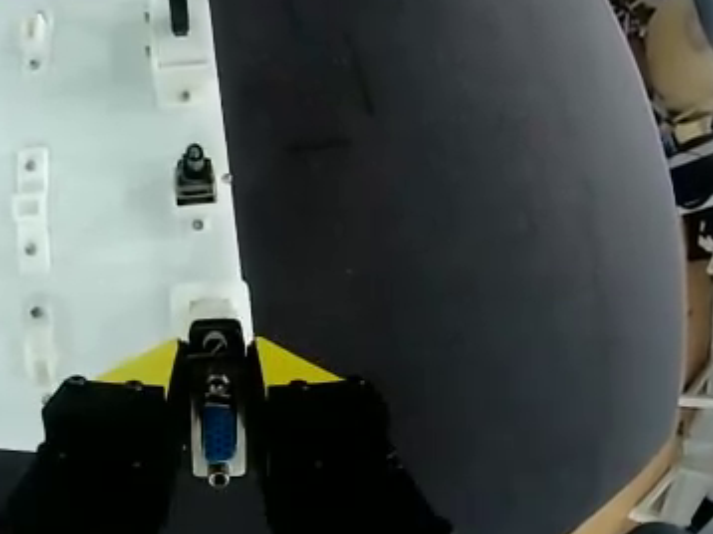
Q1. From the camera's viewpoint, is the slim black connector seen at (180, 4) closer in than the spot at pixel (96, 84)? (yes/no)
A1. Yes.

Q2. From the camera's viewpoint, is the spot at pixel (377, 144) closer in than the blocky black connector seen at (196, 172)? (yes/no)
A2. No.

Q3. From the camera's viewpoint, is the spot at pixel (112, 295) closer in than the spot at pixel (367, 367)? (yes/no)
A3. Yes.

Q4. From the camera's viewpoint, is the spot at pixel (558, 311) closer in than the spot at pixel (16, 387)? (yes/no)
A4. No.

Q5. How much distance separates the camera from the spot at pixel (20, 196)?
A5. That's 14.3 cm.

